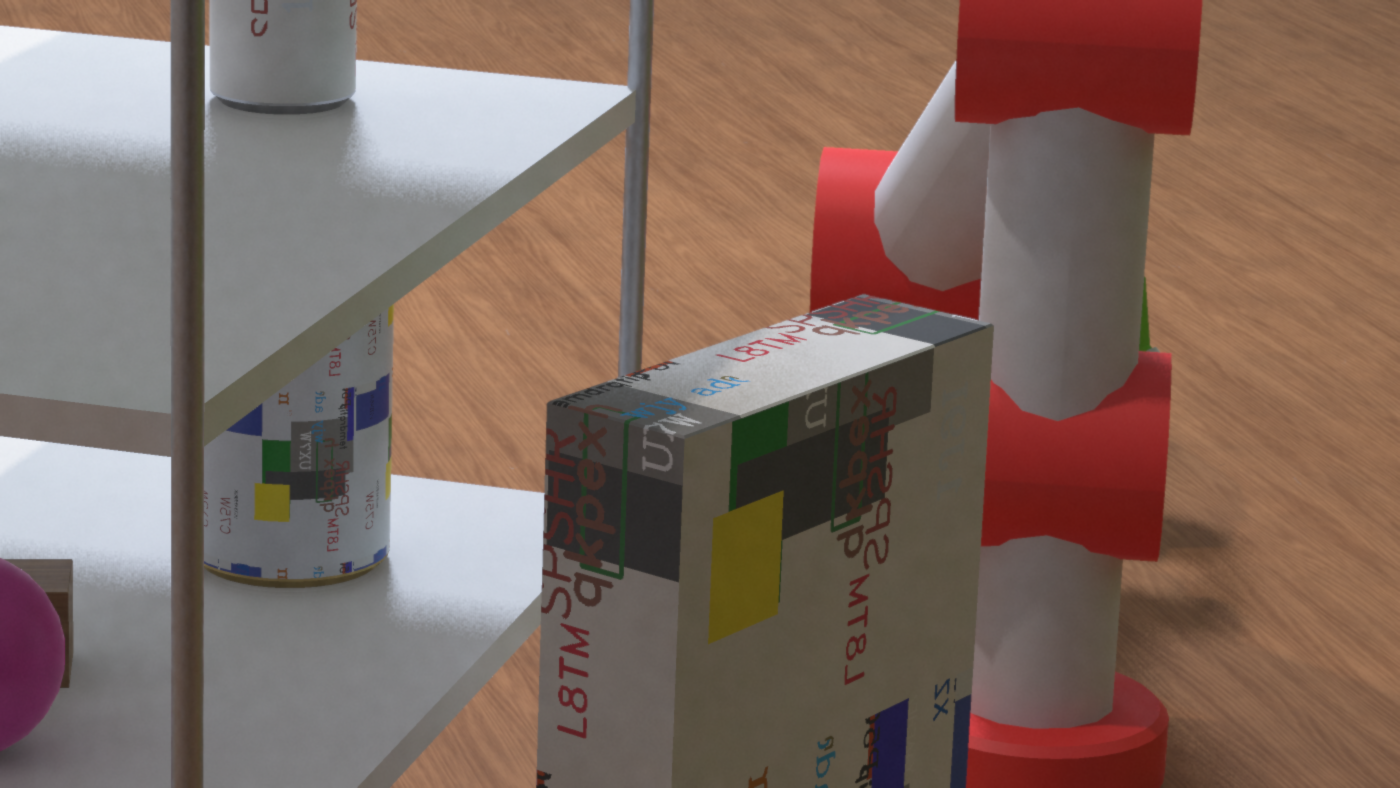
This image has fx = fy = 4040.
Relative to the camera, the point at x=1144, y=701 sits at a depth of 5.8 ft.
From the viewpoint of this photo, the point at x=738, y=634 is 4.3 ft away.
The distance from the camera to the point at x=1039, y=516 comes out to 5.6 ft.
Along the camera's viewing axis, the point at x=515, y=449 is 7.3 ft out.
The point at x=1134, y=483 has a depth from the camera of 5.6 ft.
